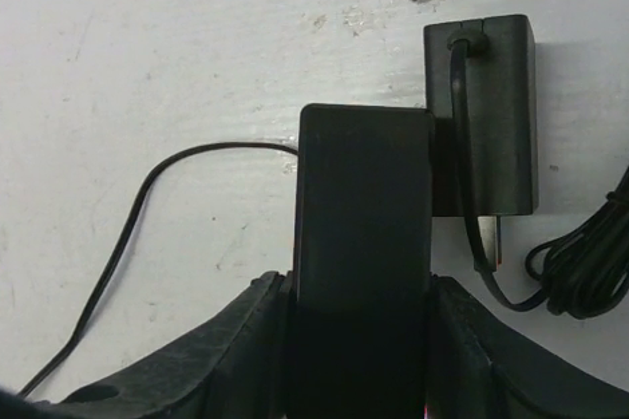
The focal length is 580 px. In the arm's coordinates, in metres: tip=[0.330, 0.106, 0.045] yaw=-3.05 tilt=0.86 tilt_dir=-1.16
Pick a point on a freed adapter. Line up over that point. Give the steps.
Freed adapter: pixel (360, 202)
Going straight down, the gripper lands at: (357, 285)
Offset right in the picture ≈ 0.008 m
Offset up in the picture ≈ 0.022 m
Picture right, in the arm's axes = (cos(yaw), sin(yaw)) = (cos(-3.05), sin(-3.05)) = (-0.996, -0.091)
Picture up, in the arm's axes = (-sin(yaw), cos(yaw)) = (0.091, -0.996)
Move = offset right * picture right + offset up * picture up = 0.008 * (-0.996, -0.091) + 0.022 * (0.091, -0.996) = (-0.006, -0.023) m
New position = tip + move = (0.330, 0.106) + (-0.006, -0.023) = (0.324, 0.083) m
Length of the move = sqrt((-0.006)^2 + (-0.023)^2) = 0.024 m
Already lined up (within 0.02 m)? 0.024 >= 0.02, so no
